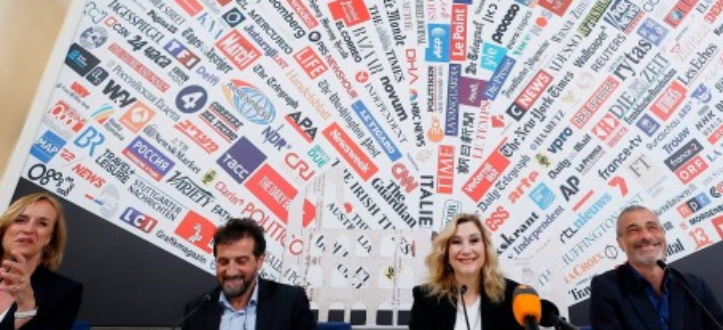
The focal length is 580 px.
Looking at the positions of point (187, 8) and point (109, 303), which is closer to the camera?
point (109, 303)

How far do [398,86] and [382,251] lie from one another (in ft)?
2.66

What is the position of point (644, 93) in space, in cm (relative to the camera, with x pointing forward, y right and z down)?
(271, 138, -35)

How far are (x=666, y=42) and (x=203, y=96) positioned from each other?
2301 millimetres

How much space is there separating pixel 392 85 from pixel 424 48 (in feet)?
0.87

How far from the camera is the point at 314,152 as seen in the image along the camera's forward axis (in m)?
2.69

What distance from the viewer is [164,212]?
102 inches

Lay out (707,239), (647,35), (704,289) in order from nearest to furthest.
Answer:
1. (704,289)
2. (707,239)
3. (647,35)

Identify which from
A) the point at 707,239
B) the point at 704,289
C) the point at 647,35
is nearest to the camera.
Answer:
the point at 704,289

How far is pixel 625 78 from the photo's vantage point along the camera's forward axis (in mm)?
2746

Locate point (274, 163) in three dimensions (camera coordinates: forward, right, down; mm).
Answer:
(2673, -385, -5)

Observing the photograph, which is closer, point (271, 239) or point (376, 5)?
point (271, 239)

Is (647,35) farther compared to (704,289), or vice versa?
(647,35)

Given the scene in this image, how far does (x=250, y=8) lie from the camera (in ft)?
9.77

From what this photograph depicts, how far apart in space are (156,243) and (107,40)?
3.46 ft

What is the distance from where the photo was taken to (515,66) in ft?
9.25

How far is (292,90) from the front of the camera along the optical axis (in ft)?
9.24

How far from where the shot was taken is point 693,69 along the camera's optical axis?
2736 mm

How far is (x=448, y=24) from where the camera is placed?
293cm

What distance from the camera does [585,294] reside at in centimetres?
237

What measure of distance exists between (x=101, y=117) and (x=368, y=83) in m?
1.22

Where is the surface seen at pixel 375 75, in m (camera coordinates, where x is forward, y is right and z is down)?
(2.83, 0.07, -0.43)

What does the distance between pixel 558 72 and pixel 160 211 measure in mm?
1959
